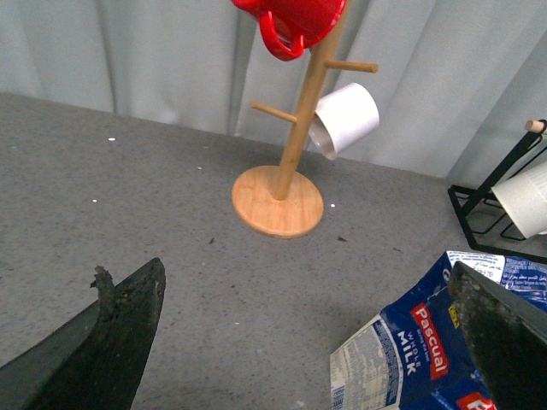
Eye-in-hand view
Determine whether the milk at (419, 350) is positioned to the right of the gripper in the frame.

yes

Along the gripper's forward direction, how far do the fingertips have left to the milk at (419, 350)? Roughly is fine.

roughly 7 cm

Along the gripper's axis, how far is the red mug at (290, 19) ahead of the jaws? Roughly is fine.

roughly 21 cm

Where does the red mug at (290, 19) lie vertically with respect to the gripper's line of approach, according to the wrist camera? Roughly is fine.

6 cm up

